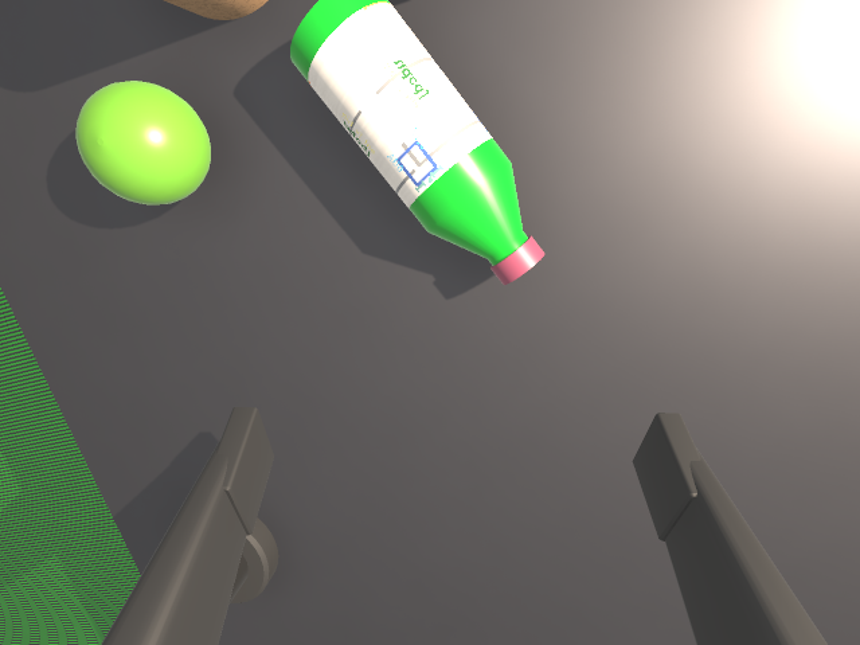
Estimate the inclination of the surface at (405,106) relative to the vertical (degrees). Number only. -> 78
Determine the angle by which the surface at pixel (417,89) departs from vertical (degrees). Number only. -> 58
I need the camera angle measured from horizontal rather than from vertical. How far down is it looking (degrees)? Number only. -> 71
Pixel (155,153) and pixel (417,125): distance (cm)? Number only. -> 15.1
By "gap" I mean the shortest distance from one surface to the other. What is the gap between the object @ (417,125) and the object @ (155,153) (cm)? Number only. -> 7.2
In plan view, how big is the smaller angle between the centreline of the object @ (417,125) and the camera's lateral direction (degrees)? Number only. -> 50
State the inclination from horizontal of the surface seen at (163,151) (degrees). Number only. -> 51
